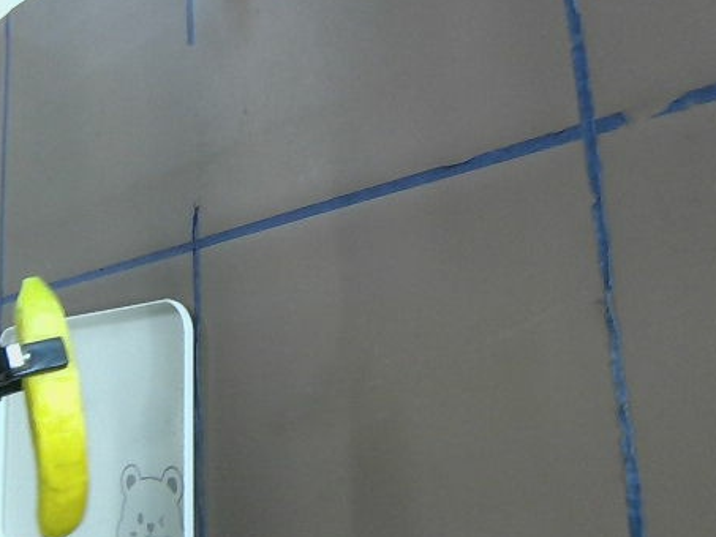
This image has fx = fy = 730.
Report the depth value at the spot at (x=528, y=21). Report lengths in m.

0.49 m

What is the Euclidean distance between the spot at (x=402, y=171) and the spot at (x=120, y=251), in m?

0.38 m

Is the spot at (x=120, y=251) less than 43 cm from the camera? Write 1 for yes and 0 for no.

0

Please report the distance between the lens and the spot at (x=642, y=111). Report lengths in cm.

43 cm

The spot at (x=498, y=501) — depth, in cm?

48 cm

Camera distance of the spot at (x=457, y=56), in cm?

53 cm

